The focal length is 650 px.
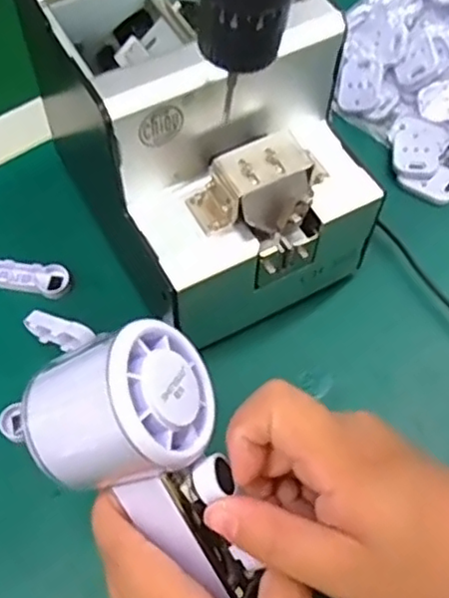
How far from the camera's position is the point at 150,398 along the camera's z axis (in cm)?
23.6

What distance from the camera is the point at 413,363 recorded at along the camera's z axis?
0.393 m

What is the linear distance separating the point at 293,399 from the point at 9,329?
21.1 cm

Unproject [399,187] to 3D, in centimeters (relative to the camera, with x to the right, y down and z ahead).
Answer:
(11.7, -7.5, 44.4)

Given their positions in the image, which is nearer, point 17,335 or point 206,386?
point 206,386

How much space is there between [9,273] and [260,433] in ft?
0.732

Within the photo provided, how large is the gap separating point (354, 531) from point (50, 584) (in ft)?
0.553

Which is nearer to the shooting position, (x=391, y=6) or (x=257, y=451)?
(x=257, y=451)

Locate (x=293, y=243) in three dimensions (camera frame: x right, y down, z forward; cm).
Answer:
(3.5, -2.8, 33.6)

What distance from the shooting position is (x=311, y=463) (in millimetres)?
231

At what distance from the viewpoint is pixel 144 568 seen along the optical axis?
24.8 centimetres

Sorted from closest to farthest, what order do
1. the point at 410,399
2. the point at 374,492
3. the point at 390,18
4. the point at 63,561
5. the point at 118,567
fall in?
the point at 374,492 → the point at 118,567 → the point at 63,561 → the point at 410,399 → the point at 390,18

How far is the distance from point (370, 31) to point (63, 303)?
29.0cm

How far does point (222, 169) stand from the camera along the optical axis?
0.318 metres

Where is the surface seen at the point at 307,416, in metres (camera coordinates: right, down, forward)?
(0.030, 0.042, 0.235)

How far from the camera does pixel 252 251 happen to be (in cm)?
32.3

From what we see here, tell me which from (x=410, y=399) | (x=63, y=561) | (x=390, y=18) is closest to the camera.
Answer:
(x=63, y=561)

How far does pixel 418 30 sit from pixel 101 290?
28.7cm

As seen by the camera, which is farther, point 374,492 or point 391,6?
point 391,6

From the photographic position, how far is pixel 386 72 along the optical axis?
18.68 inches

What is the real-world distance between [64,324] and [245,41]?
189 millimetres

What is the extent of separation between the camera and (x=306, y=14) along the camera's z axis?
310mm

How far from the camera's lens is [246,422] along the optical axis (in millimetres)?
240
